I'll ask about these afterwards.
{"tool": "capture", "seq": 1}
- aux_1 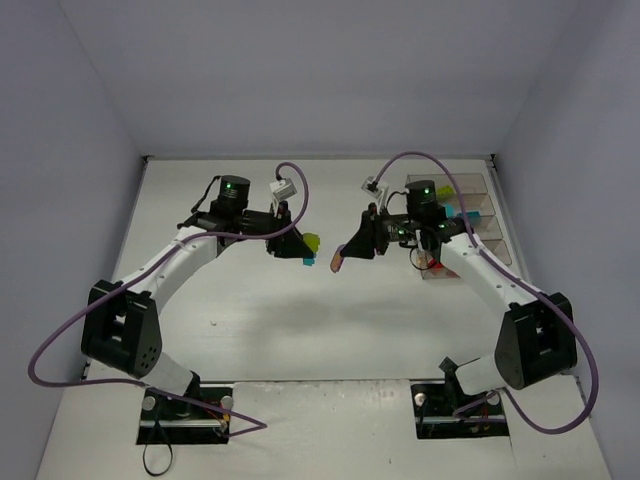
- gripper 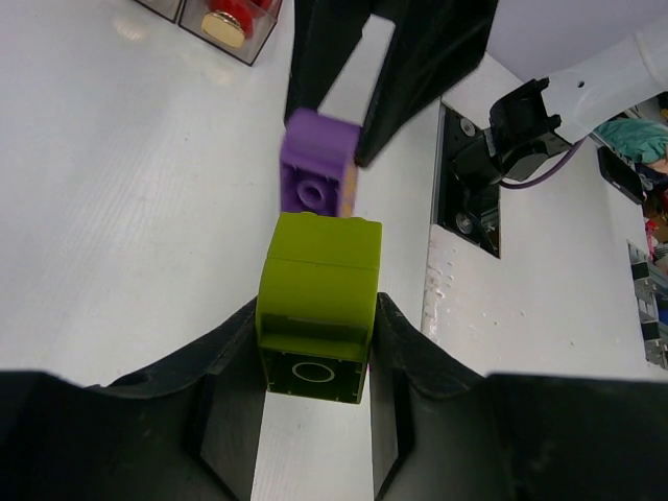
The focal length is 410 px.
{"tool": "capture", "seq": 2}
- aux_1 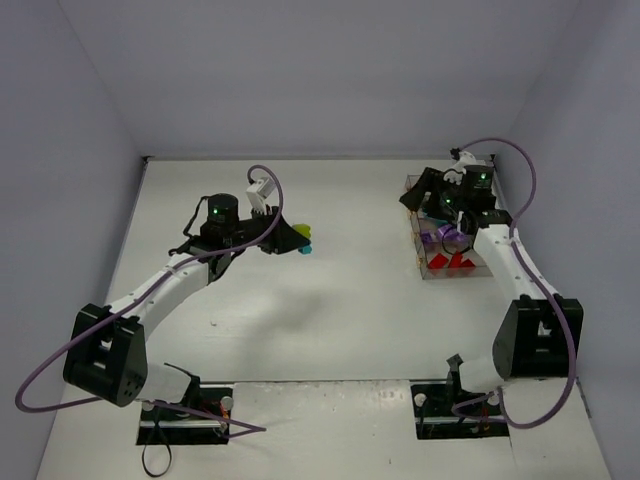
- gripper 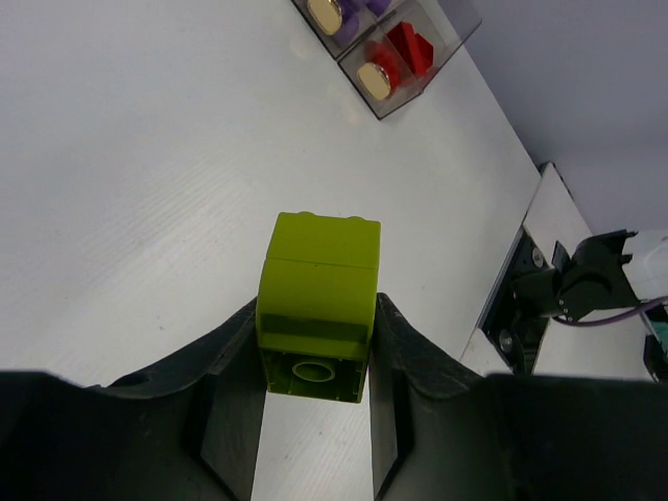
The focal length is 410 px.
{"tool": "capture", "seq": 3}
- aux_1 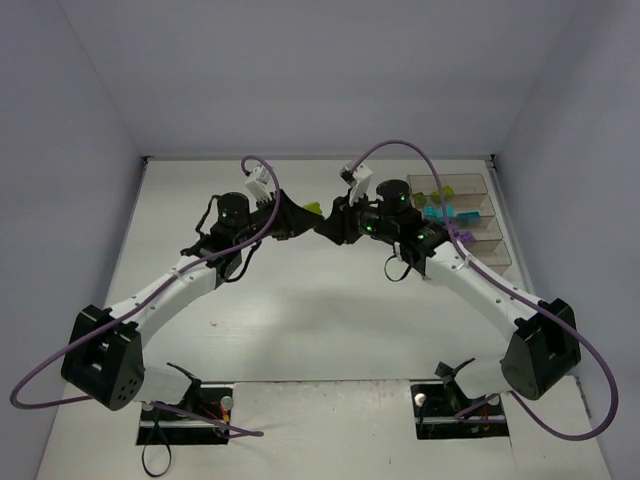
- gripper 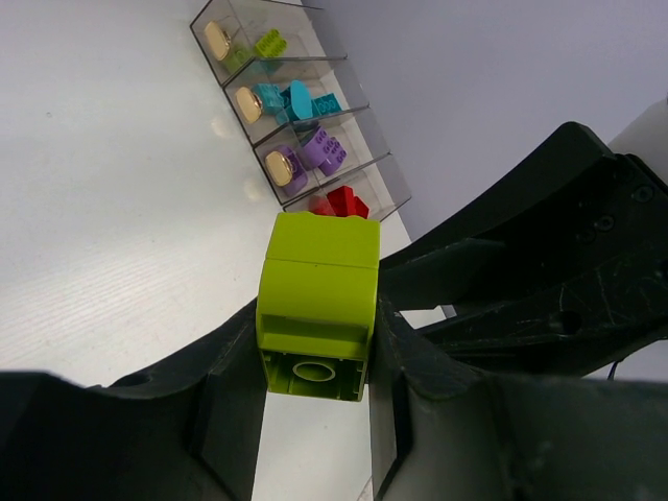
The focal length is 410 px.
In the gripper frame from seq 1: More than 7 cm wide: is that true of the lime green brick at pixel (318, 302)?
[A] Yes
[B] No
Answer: B
